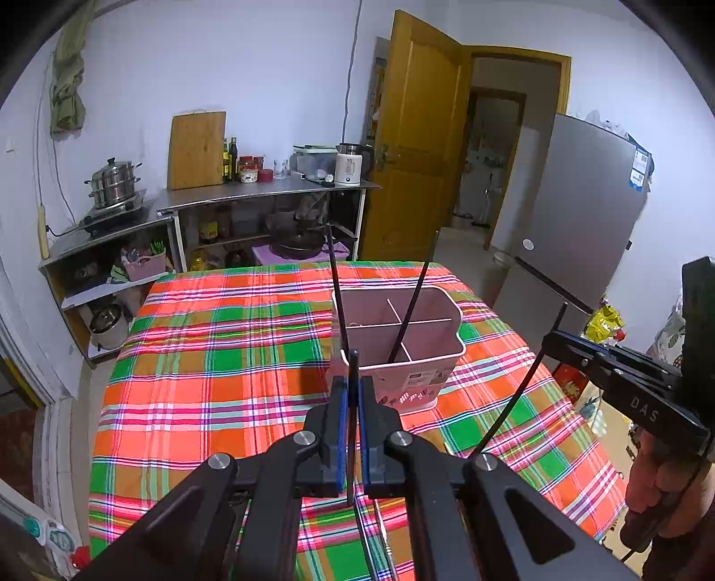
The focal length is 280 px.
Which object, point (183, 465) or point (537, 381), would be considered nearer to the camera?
point (183, 465)

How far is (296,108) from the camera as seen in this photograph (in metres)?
1.31

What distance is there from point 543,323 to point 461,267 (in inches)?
57.23

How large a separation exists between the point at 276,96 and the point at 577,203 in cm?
166.6

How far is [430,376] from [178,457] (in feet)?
1.05

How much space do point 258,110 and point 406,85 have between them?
0.90 meters

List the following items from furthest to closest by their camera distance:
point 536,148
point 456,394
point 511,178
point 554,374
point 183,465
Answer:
point 511,178
point 536,148
point 554,374
point 456,394
point 183,465

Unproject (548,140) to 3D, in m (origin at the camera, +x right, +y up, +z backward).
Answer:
(1.959, 1.744, -1.838)

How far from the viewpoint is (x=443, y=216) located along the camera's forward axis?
2126mm

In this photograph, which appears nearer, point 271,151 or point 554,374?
point 554,374

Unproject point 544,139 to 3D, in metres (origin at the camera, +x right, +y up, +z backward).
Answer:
(1.936, 1.760, -1.869)

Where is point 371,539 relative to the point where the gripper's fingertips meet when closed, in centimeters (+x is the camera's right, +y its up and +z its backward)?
(1.8, -20.0, -8.2)

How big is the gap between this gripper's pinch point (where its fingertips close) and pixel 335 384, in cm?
2.2

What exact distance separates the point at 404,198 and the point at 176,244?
1441 millimetres

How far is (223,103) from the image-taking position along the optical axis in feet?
3.51

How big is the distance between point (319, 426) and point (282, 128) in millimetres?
1764

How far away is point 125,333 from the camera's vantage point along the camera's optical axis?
107.9 cm

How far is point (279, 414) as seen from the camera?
32.0cm

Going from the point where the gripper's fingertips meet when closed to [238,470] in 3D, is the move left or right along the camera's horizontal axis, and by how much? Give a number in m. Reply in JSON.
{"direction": "left", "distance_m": 0.033}

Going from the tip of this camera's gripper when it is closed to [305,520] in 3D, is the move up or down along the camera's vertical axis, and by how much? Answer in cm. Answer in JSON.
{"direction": "down", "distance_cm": 18.2}

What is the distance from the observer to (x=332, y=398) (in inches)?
3.92

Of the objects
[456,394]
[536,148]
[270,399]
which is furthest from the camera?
[536,148]

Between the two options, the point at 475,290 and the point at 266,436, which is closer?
the point at 266,436

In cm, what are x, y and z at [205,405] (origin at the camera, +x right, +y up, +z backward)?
(-19.4, -12.1, -30.6)

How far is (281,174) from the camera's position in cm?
146.1

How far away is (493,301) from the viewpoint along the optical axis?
2017 mm

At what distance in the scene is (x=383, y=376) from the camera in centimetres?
28.2
